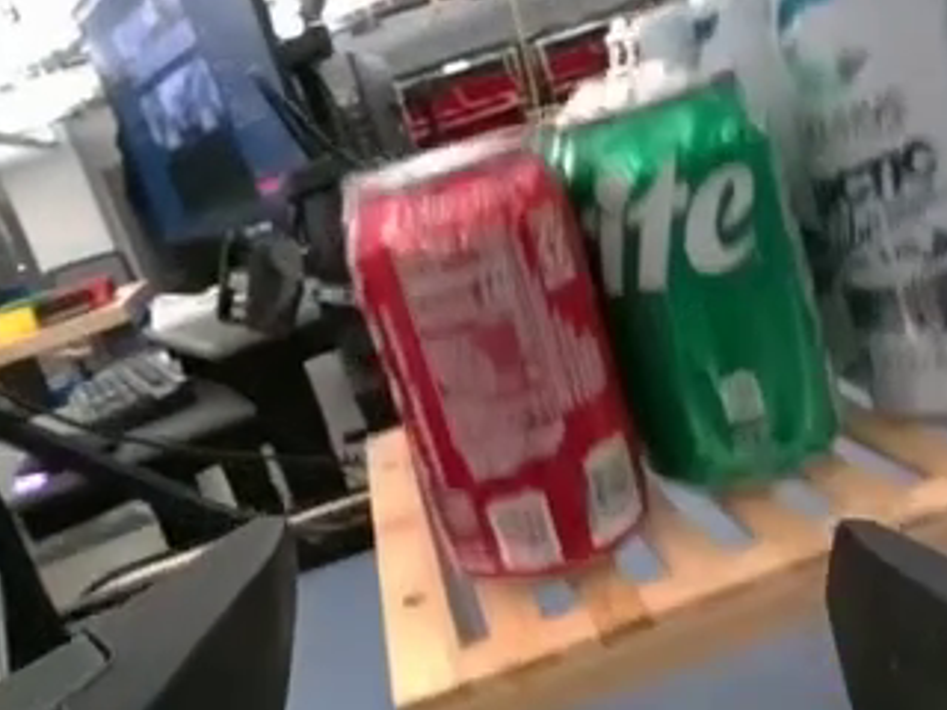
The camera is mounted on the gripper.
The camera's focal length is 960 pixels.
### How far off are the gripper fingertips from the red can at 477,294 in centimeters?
approximately 15.0 cm

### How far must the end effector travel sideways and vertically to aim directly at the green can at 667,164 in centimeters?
right by 3.8 cm, up by 2.5 cm

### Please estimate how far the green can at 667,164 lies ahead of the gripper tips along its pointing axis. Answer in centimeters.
approximately 17.2 cm

